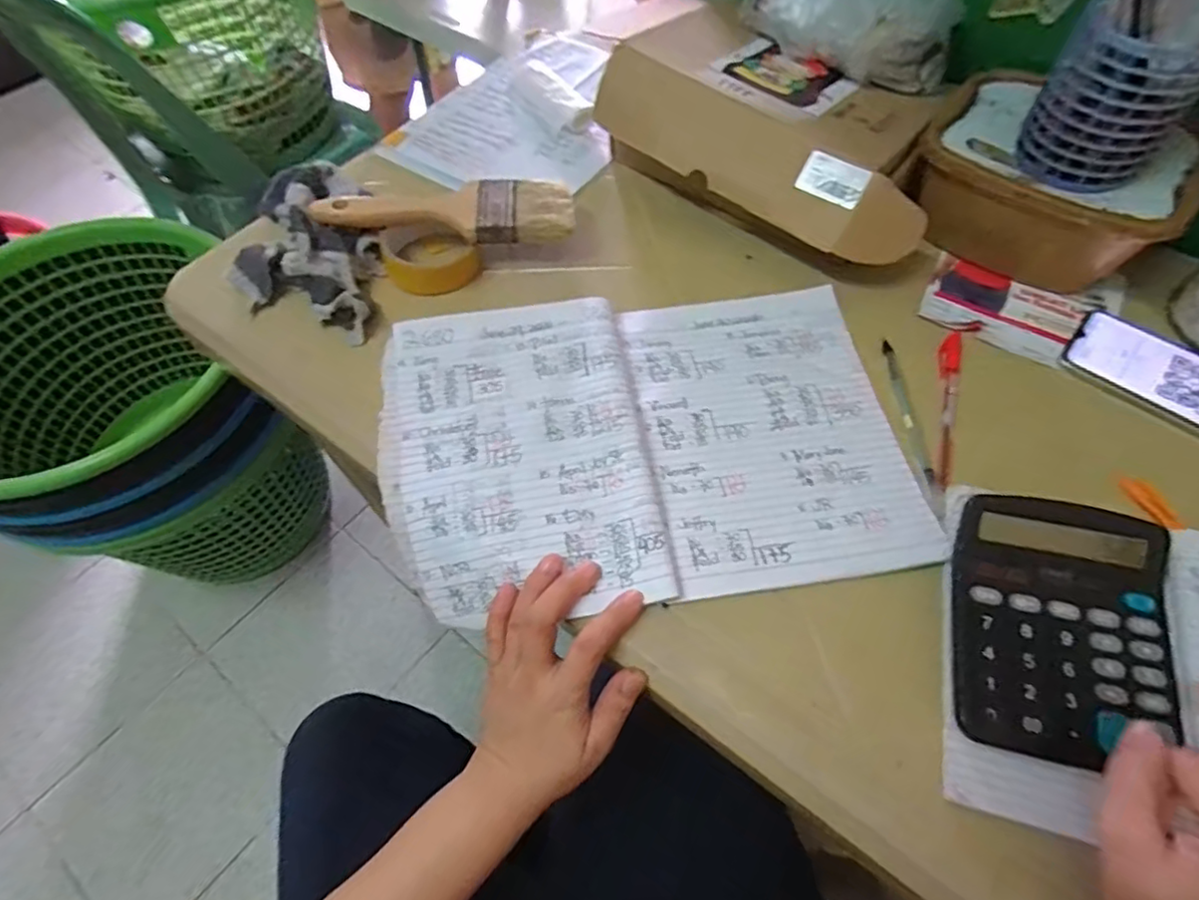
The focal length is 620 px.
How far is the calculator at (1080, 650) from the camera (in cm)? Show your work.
Edges: (1069, 501), (1069, 767)
Physical size parallel to the image plane ≈ 15.4 cm
Apparent size = 767 − 501 = 266 px
Distance from the camera = focal length × physical size / apparent size = 620 × 15.4 / 266 = 35.9 cm
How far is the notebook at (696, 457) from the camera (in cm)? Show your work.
Edges: (377, 482), (887, 417)
Physical size parallel to the image plane ≈ 38.1 cm
Apparent size = √((887 − 377)² + (482 − 417)²) = 514 px
Distance from the camera = focal length × physical size / apparent size = 620 × 38.1 / 514 = 46.0 cm
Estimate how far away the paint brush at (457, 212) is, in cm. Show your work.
Edges: (307, 212), (574, 212)
Physical size parallel to the image plane ≈ 22.9 cm
Apparent size = 574 − 307 = 267 px
Distance from the camera = focal length × physical size / apparent size = 620 × 22.9 / 267 = 53.2 cm
